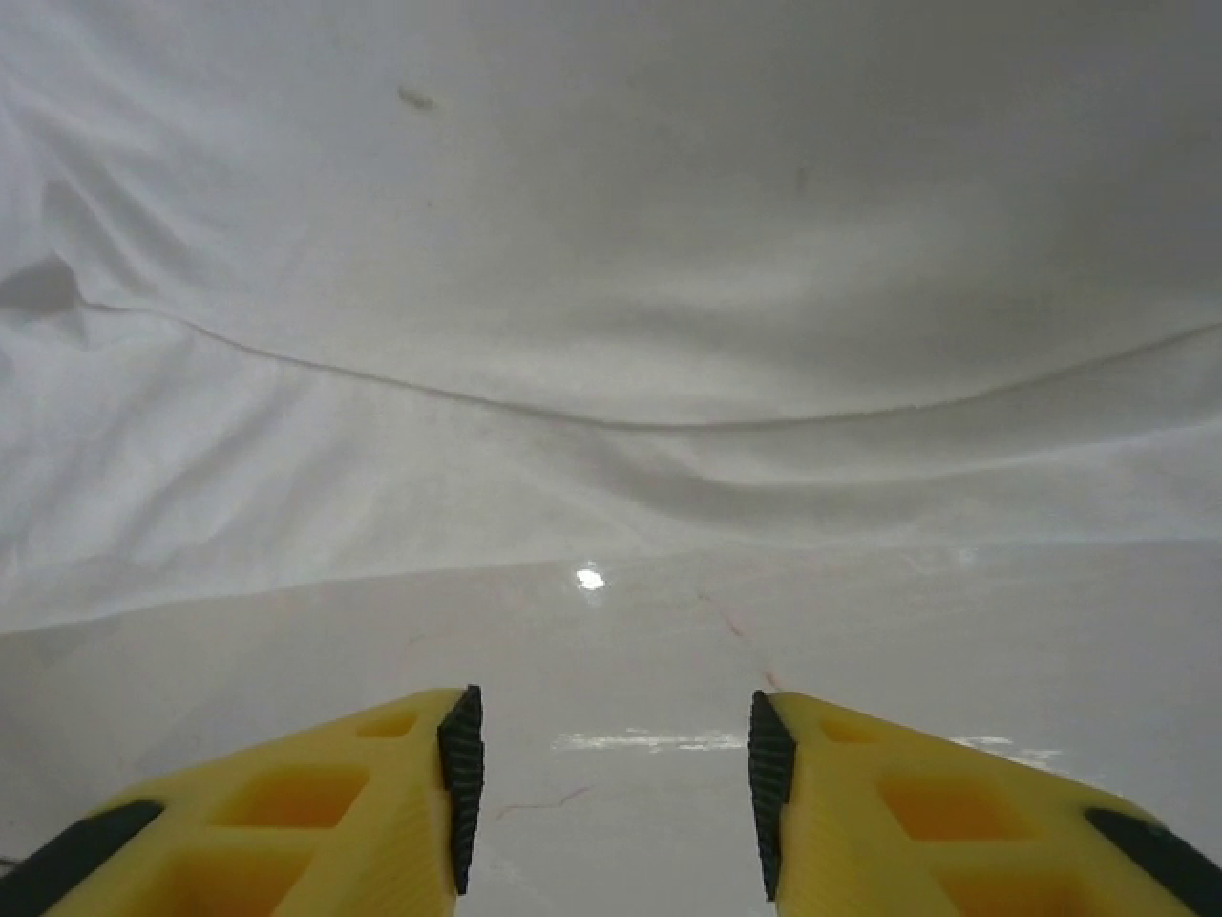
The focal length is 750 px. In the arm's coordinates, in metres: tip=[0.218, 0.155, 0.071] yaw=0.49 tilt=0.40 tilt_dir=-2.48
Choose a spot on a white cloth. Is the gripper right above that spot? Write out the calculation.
White cloth: at (676, 276)
Where the gripper would land: (739, 486)
Error right in the image ≈ -0.014 m
Error up in the image ≈ 0.039 m
Image right, in the arm's axes = (cos(yaw), sin(yaw)) = (cos(0.49), sin(0.49)) = (0.882, 0.471)
Image up, in the arm's axes = (-sin(yaw), cos(yaw)) = (-0.471, 0.882)
Move = error right × image right + error up × image up = -0.014 × (0.882, 0.471) + 0.039 × (-0.471, 0.882) = (-0.031, 0.028) m
Goal = tip + move = (0.218, 0.155) + (-0.031, 0.028) = (0.187, 0.183) m
Length of the move = √((-0.031)² + 0.028²) = 0.042 m
Lined up (within 0.02 m)? 0.042 ≥ 0.02, so no
